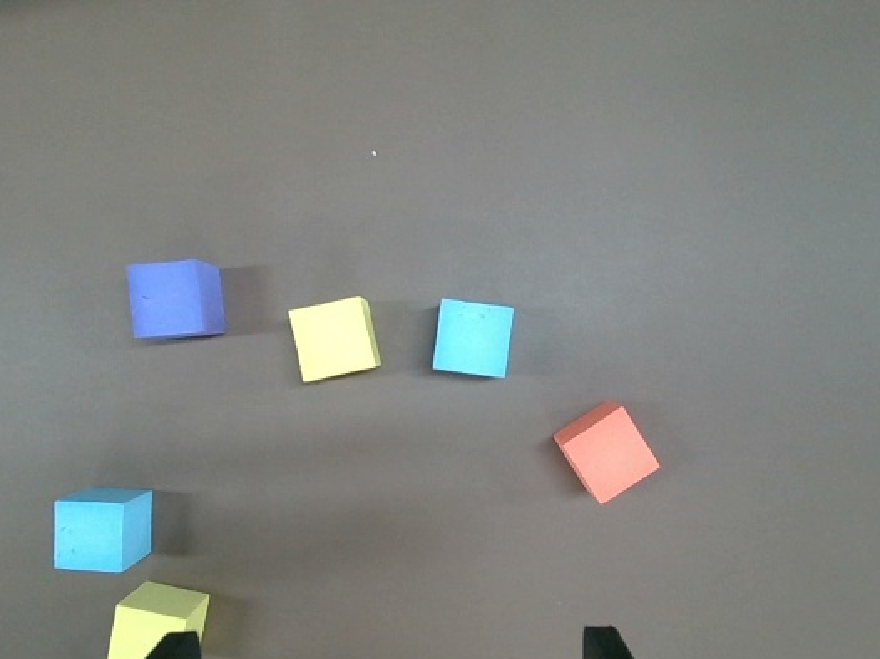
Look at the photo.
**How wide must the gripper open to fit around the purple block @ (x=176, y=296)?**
Approximately 7.4 centimetres.

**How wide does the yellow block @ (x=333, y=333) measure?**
6.5 centimetres, roughly.

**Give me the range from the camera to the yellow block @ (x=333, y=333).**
It's roughly 53.6 centimetres from the lens.

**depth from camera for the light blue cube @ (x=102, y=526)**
Approximately 54.8 centimetres.

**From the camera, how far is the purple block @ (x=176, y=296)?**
The purple block @ (x=176, y=296) sits about 53.1 centimetres away.

